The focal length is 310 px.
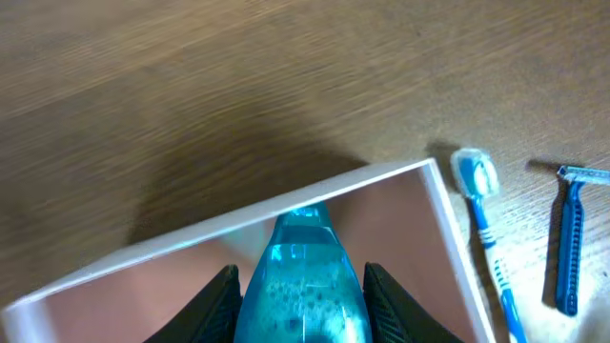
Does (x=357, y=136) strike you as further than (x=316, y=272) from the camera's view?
Yes

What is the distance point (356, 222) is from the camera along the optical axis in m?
0.227

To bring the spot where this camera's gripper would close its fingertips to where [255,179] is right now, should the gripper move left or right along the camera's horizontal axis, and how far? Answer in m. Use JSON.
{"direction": "left", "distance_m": 0.037}

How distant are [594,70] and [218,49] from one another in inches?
11.92

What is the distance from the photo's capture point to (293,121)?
0.234 m

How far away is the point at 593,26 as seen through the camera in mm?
252

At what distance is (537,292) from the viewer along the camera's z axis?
24.6 cm

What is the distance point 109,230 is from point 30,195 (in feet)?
0.199

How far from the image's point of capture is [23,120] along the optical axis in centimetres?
22.1

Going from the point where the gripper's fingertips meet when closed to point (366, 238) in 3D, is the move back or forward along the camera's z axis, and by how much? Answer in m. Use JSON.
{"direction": "forward", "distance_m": 0.131}

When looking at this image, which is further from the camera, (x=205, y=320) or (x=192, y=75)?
(x=192, y=75)

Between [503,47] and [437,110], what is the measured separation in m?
0.077

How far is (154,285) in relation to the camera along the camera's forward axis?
0.730 ft

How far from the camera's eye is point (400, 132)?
240 millimetres

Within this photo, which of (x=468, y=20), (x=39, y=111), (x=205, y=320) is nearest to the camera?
(x=205, y=320)

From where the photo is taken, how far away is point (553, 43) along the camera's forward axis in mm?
249

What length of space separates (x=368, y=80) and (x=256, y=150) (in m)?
0.101

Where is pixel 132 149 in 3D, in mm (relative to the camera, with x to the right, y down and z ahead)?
(-127, -17, 226)

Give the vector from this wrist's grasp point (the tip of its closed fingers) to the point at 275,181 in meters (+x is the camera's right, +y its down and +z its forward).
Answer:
(-0.022, -0.027, 0.137)

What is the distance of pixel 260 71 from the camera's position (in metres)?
0.233

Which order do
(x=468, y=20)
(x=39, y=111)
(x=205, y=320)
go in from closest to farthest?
(x=205, y=320) < (x=39, y=111) < (x=468, y=20)

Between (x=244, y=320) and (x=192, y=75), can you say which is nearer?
(x=244, y=320)

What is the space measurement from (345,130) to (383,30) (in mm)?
84

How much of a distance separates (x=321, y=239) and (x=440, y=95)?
7.96 inches

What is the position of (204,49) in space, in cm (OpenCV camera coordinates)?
(-7.6, -9.2, 23.0)

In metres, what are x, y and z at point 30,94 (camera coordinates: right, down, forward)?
(-0.199, -0.056, 0.221)

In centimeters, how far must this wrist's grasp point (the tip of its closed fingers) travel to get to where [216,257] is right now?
15.0
